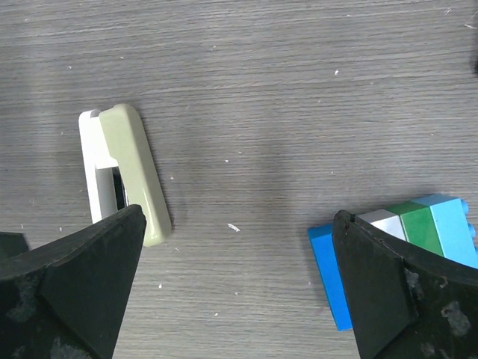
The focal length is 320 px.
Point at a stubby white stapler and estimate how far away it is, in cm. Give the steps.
Location: (121, 173)
Edges: (87, 187), (155, 168)
Apparent size = sqrt((155 - 87)^2 + (187 - 168)^2) = 71 px
True size ≈ 5.0 cm
Depth = focal length * true size / apparent size = 320 * 5.0 / 71 = 22.5 cm
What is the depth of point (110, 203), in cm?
23.8
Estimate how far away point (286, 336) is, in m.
0.25
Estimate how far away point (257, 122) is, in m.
0.24
